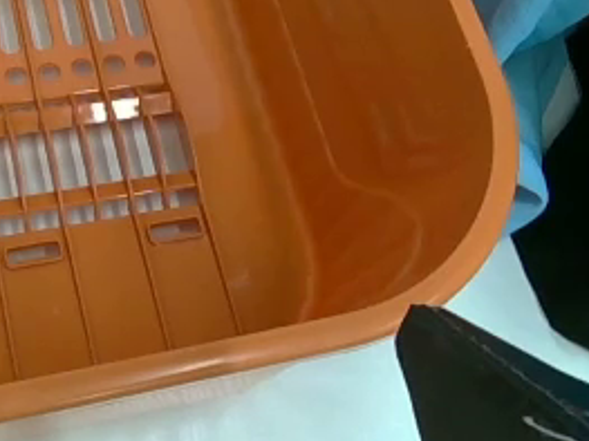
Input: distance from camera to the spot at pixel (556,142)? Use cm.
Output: About 46.3 centimeters
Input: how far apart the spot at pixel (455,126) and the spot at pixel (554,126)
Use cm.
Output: About 19.8 centimeters
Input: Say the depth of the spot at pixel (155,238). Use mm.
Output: About 390 millimeters
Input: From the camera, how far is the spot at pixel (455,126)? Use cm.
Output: About 28.9 centimeters
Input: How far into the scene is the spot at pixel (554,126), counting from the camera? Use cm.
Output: About 46.9 centimeters
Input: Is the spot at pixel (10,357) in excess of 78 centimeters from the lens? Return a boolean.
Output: False
